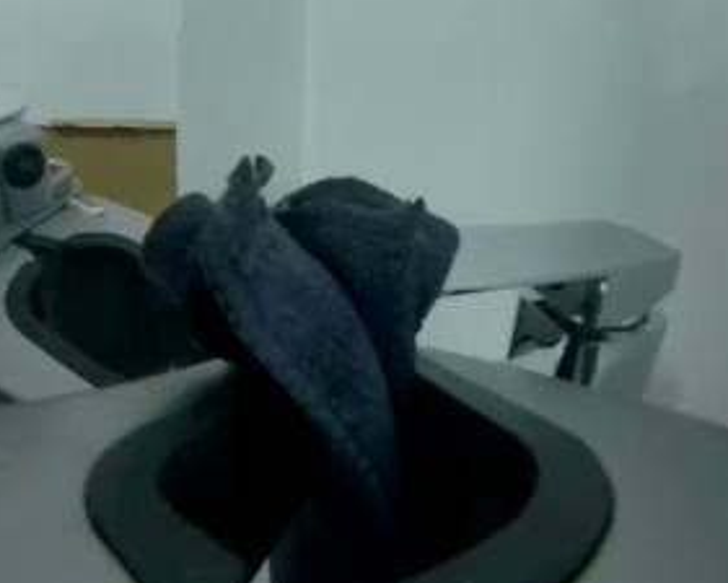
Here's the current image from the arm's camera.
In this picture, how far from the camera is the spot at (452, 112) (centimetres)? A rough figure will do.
It's about 26 centimetres away.

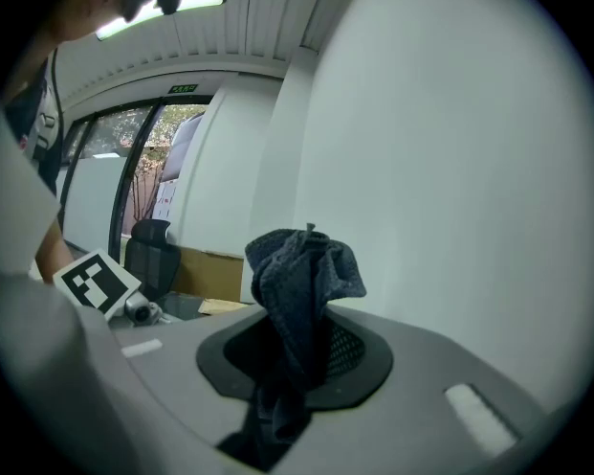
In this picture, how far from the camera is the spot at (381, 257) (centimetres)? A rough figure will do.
It's about 16 centimetres away.

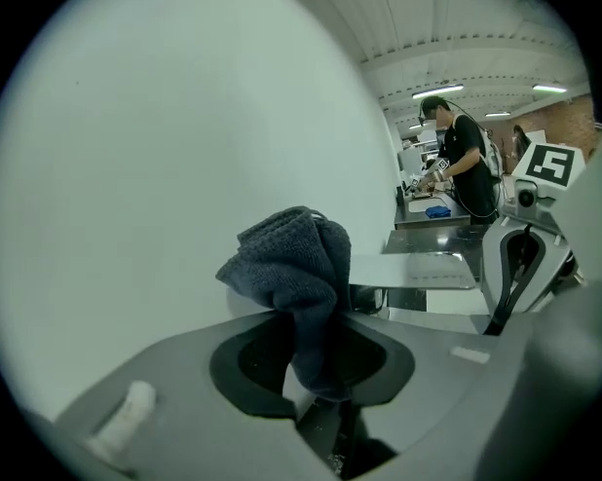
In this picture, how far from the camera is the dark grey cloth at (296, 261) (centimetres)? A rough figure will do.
It's about 9 centimetres away.

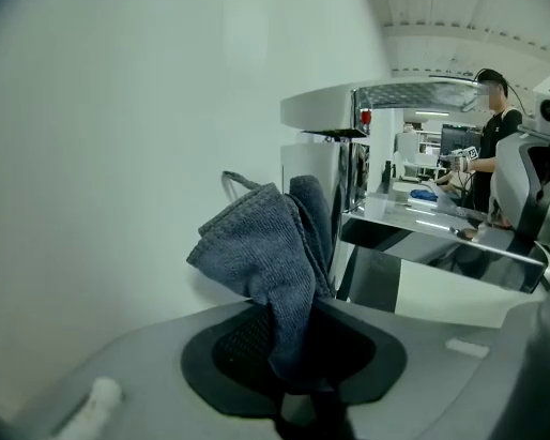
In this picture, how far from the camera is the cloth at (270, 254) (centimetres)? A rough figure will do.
It's about 8 centimetres away.

